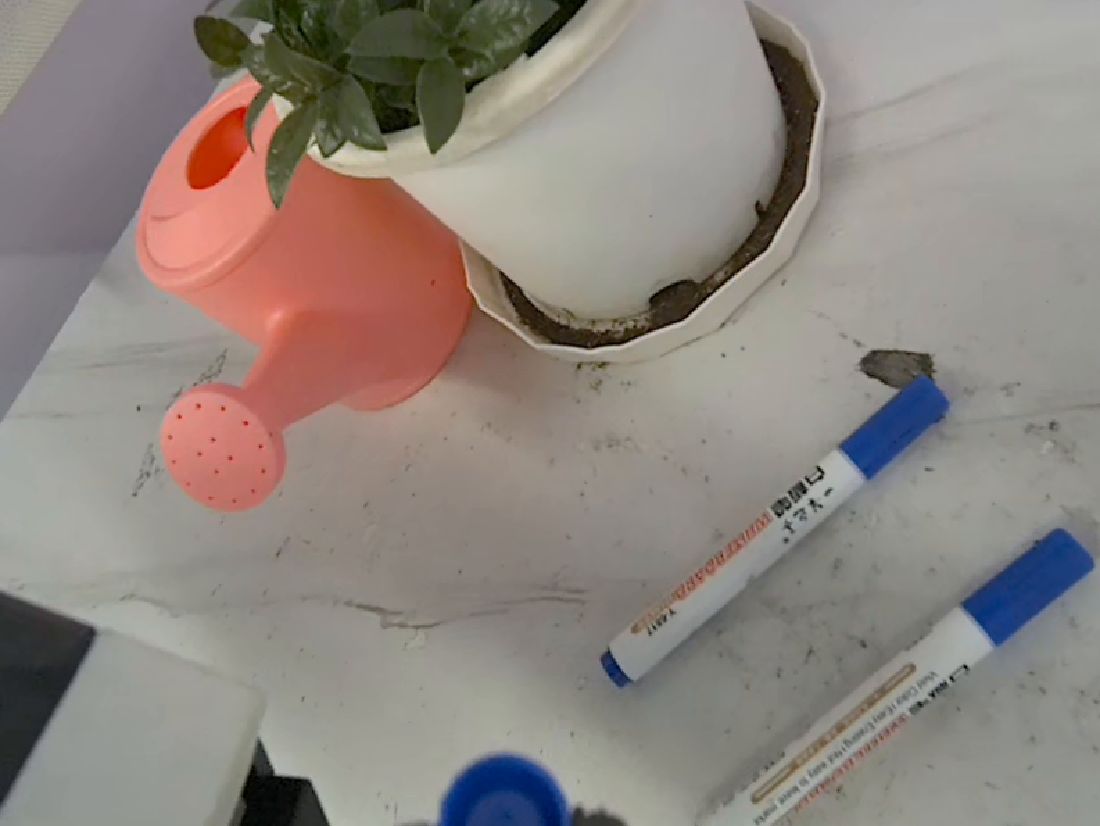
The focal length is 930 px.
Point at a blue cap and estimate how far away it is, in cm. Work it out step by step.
Pixel: (916, 413)
Endpoints: (851, 463), (940, 389)
Size in the image = √((940 − 851)² + (463 − 389)²) = 116 px
Real size ≈ 3.4 cm
Depth = focal length × real size / size in the image = 930 × 3.4 / 116 = 27.3 cm
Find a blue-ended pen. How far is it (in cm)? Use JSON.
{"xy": [500, 811], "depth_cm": 7.9}
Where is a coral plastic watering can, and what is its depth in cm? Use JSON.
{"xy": [333, 274], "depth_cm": 36.9}
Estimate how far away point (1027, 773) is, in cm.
24.9
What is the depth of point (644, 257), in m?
0.34
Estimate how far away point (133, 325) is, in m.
0.59
